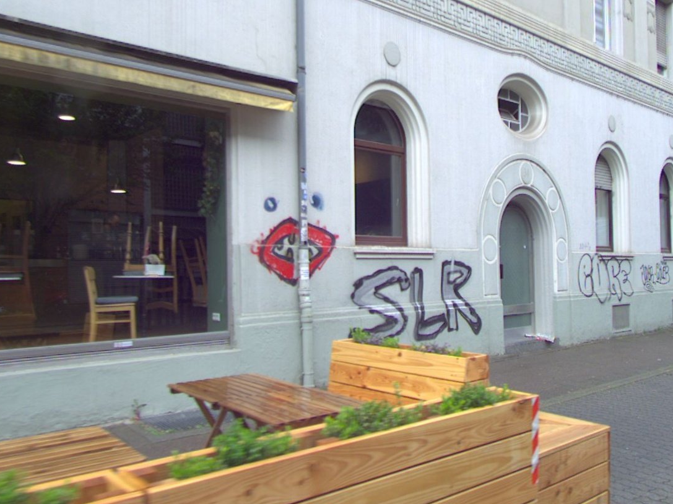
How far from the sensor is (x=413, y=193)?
860 cm

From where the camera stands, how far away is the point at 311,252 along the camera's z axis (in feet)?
23.6

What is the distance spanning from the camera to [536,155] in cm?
1027

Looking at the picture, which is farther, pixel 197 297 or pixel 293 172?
pixel 197 297

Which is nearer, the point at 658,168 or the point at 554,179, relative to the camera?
the point at 554,179

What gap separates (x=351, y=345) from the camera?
290 inches

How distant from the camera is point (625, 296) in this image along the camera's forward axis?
1208 cm

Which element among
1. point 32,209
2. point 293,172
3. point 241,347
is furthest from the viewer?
point 32,209

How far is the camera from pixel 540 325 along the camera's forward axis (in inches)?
419

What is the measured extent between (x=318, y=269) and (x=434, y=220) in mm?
2221

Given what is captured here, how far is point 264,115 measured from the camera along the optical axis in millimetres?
6768

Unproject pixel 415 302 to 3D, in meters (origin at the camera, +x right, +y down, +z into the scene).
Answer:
(1.05, 0.64, 8.18)

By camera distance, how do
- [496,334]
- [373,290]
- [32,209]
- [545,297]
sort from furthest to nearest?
[32,209] → [545,297] → [496,334] → [373,290]

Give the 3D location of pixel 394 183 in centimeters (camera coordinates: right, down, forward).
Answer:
(83, -93, 872)

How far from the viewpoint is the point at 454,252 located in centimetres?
876

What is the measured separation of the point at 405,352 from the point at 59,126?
6.80 meters

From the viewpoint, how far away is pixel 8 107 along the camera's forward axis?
9844 mm

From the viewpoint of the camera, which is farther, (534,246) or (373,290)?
(534,246)

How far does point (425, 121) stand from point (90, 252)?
16.8 feet

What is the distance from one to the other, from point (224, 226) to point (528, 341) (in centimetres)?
561

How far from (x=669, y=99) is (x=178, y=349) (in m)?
12.7

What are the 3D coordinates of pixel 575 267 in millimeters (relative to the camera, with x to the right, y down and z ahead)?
(4260, 266, 10984)

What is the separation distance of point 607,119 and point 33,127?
34.0 ft
